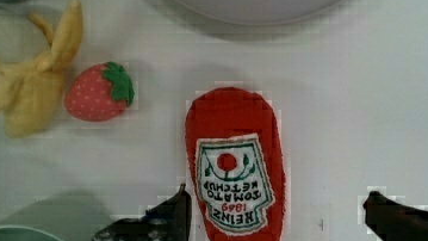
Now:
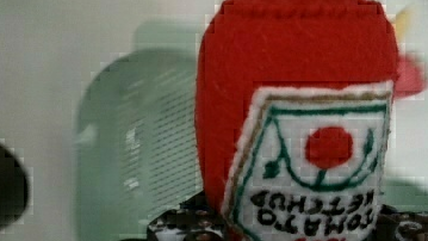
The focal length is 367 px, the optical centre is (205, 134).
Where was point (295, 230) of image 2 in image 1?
moved
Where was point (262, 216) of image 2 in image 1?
moved
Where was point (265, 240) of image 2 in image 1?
moved
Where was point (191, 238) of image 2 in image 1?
on the gripper
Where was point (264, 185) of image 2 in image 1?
moved
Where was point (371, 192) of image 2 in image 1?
on the gripper
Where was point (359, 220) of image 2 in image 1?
on the gripper
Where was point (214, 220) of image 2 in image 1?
on the gripper
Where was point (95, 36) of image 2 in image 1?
out of view
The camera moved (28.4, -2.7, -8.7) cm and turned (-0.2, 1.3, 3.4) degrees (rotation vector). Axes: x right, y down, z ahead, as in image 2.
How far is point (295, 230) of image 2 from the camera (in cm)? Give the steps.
Same point in image 1: it moved, so can't triangulate
Estimated depth ≈ 11.3 cm
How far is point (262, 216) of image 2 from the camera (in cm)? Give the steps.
Same point in image 1: it moved, so can't triangulate
Estimated depth ≈ 11.3 cm
